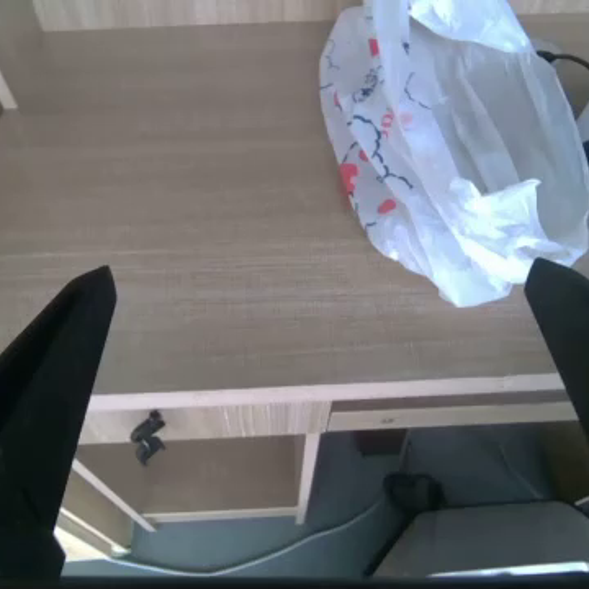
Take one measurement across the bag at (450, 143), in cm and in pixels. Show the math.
True size ≈ 20.9 cm
Edge pixels: (342, 176), (569, 108)
Size in the image = √((569 - 342)² + (176 - 108)²) = 237 px
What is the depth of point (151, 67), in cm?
59.0
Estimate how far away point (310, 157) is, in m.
0.510
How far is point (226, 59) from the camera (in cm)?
59.7
